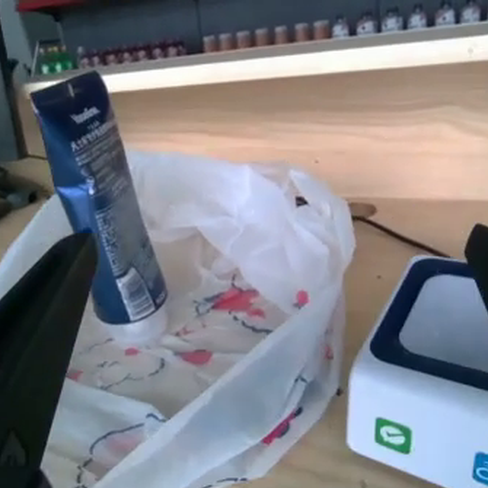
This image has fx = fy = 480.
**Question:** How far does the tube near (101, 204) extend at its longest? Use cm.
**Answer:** 16.7 cm.

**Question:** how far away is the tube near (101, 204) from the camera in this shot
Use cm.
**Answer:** 30.6 cm.

